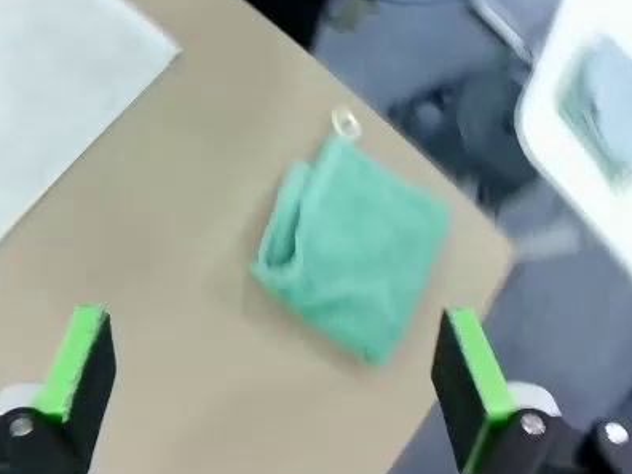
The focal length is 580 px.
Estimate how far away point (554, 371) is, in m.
1.692
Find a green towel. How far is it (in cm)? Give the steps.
Position in the image: (353, 237)
Edges: (278, 198), (420, 293)
Apparent size = sqrt((420 - 278)^2 + (293 - 198)^2) = 171 px
Physical size ≈ 18.0 cm
Depth = focal length * physical size / apparent size = 580 * 18.0 / 171 = 61.1 cm
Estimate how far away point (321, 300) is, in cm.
53.5
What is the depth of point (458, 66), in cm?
185.6
